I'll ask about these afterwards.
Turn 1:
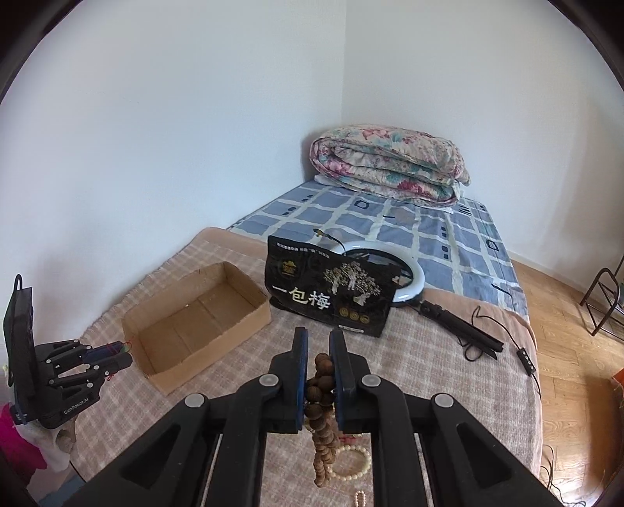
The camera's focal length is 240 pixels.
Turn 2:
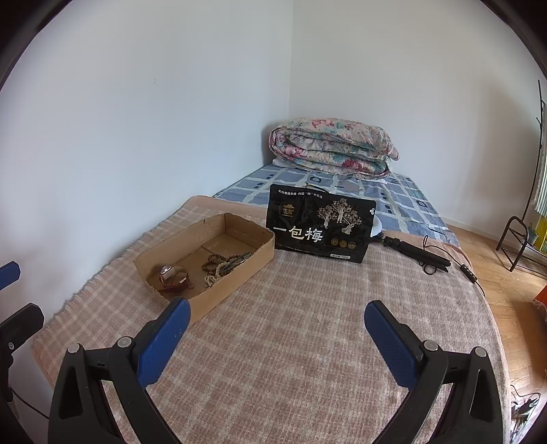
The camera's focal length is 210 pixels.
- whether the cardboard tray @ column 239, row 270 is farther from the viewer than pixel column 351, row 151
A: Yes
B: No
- B
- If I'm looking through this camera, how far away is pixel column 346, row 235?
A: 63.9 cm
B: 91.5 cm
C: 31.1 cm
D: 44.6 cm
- D
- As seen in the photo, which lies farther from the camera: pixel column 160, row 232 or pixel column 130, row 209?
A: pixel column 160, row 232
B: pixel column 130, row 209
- A
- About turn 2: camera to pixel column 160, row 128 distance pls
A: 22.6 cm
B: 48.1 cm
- B
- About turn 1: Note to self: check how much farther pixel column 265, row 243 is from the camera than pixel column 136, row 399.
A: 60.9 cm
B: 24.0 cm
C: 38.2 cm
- C
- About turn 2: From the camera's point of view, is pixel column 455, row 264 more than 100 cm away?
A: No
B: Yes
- A
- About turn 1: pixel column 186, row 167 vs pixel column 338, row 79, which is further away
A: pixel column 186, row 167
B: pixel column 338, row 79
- B
